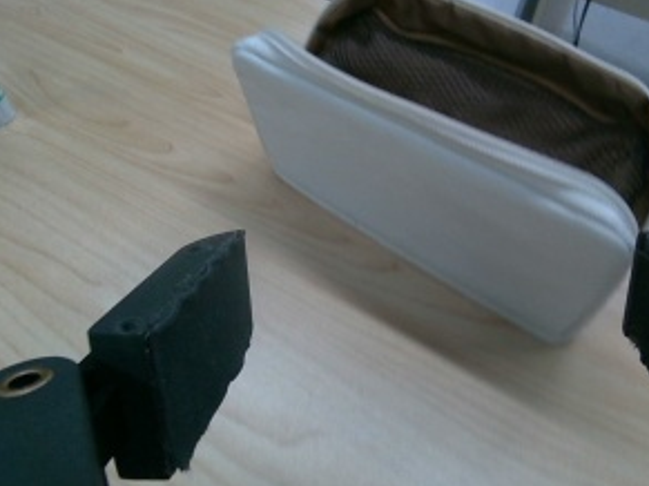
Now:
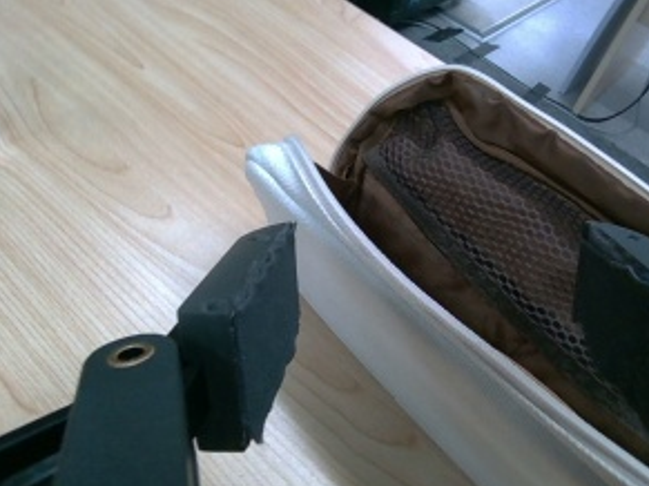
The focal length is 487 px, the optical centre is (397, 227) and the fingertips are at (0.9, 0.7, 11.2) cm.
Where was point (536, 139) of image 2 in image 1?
[439, 12]
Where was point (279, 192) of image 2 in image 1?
[264, 65]
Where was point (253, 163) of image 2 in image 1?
[239, 51]
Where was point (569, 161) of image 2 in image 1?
[467, 23]
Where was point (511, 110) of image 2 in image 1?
out of view
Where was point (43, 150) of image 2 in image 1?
[55, 119]
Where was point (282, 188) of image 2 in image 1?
[266, 61]
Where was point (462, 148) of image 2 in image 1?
[392, 37]
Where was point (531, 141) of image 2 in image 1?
[437, 15]
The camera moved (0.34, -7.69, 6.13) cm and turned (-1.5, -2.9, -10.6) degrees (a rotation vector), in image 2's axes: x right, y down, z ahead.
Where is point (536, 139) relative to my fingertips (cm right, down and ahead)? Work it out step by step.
In image 1: (439, 12)
Lens distortion: small
Without the rotation = (439, 12) rotated by (1.5, 2.9, 10.6) degrees = (505, 9)
Disparity in y = 9 − 139 = -130 px
Pixels from centre = 9 − 227 = -218 px
Depth = (focal length × move down − pixels from centre × move ahead) / disparity = (487 × (-7.69) − (-218) × 6.13) / (-130) = (-3745.03 − (-1336.34)) / (-130) = -2408.69 / (-130) = 18.5 cm
Right of the camera = (x − centre x) × depth / focal length = (536 − 397) × 18.5 / 487 = 5.3 cm
Down from the camera = (y − centre y) × depth / focal length = (139 − 227) × 18.5 / 487 = -3.3 cm
Offset = (right, down, depth) − fingertips = (5.3, -3.3, 18.5) − (0.9, 0.7, 11.2) = (4.4, -4.0, 7.3) cm
Between the fingers? no
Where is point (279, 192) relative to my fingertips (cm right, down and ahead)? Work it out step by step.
In image 1: (264, 65)
Lens distortion: small
Without the rotation = (264, 65) rotated by (1.5, 2.9, 10.6) degrees = (322, 33)
Disparity in y = 33 − 192 = -159 px
Pixels from centre = 33 − 227 = -194 px
Depth = (focal length × move down − pixels from centre × move ahead) / disparity = (487 × (-7.69) − (-194) × 6.13) / (-159) = (-3745.03 − (-1189.22)) / (-159) = -2555.81 / (-159) = 16.1 cm
Right of the camera = (x − centre x) × depth / focal length = (279 − 397) × 16.1 / 487 = -3.9 cm
Down from the camera = (y − centre y) × depth / focal length = (192 − 227) × 16.1 / 487 = -1.2 cm
Offset = (right, down, depth) − fingertips = (-3.9, -1.2, 16.1) − (0.9, 0.7, 11.2) = (-4.8, -1.9, 4.9) cm
Between the fingers? no
